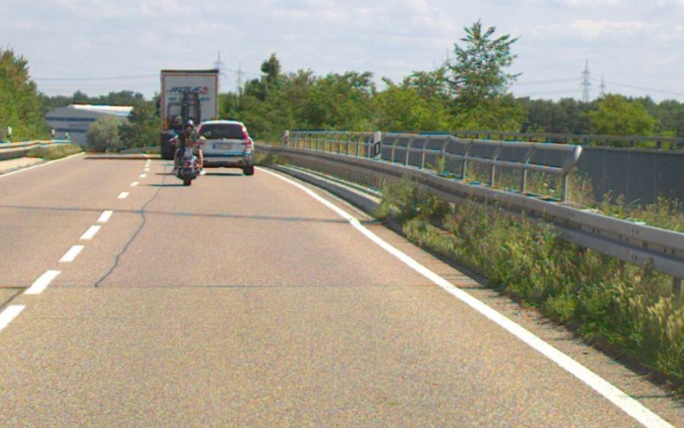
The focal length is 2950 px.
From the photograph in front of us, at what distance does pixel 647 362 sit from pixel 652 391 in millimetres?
1756

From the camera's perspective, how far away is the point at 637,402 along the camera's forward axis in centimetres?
1600

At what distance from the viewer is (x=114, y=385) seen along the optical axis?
1736 centimetres

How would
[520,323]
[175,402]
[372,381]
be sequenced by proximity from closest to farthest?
[175,402], [372,381], [520,323]

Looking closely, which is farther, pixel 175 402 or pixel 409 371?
pixel 409 371

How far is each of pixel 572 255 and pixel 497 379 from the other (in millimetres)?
7120

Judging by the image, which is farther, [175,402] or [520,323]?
[520,323]

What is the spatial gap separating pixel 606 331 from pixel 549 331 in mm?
1125

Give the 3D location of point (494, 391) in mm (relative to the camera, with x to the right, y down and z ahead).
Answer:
(862, 993, 16687)

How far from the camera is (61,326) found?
22154 mm

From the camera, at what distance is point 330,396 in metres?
16.6

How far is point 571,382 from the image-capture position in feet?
56.8

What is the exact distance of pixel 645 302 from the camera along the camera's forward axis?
65.9ft

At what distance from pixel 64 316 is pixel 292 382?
239 inches

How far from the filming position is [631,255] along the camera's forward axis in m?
23.7

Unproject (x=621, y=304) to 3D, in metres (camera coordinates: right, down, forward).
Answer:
(1.92, 0.62, 20.27)

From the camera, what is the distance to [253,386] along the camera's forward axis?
1718 cm

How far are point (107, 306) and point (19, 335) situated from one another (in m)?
3.46

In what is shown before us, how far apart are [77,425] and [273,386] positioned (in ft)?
7.30

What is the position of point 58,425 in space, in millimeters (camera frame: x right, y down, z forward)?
(-1458, 1077, 15144)

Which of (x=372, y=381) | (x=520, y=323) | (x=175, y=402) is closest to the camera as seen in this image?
(x=175, y=402)

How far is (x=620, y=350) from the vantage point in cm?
1944
